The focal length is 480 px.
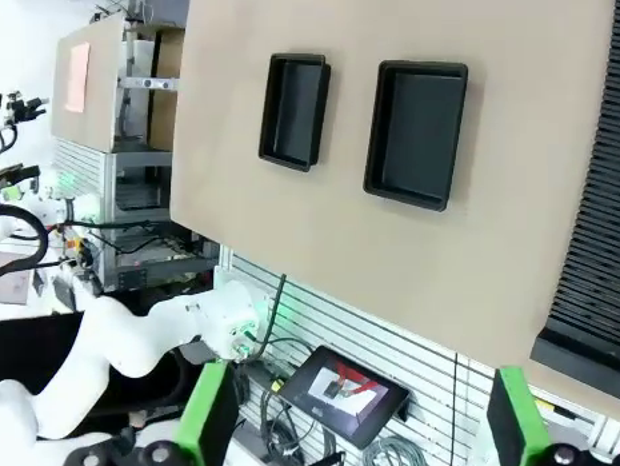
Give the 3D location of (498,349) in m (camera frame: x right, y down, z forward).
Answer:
(0.245, 0.153, 0.579)

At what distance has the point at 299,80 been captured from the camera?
803 millimetres

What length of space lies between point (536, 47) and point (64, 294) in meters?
2.526

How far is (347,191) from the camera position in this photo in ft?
2.455

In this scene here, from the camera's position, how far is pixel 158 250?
8.121 feet

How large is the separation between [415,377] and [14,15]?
11.370 feet

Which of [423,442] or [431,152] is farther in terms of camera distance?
[423,442]

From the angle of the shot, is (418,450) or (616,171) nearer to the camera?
(616,171)

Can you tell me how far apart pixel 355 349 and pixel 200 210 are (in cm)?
46.4

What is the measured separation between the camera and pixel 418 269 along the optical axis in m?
0.665

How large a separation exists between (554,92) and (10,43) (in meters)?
3.511

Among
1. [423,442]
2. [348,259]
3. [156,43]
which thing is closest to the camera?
[348,259]

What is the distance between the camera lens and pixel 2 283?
264.1 cm

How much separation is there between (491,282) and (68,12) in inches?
140.40

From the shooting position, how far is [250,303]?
1.177 meters

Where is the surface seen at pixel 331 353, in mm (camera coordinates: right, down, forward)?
(43, 256, 994)

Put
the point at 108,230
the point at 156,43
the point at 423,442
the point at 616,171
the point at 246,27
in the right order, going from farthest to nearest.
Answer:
the point at 156,43
the point at 108,230
the point at 246,27
the point at 423,442
the point at 616,171

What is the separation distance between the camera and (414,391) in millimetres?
852

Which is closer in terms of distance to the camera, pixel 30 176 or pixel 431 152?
pixel 431 152

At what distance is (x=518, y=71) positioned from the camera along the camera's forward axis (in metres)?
0.525

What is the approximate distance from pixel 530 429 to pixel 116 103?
2013mm

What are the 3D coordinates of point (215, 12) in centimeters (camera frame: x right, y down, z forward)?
(-21.9, -48.9, 97.7)

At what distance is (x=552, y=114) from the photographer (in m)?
0.500
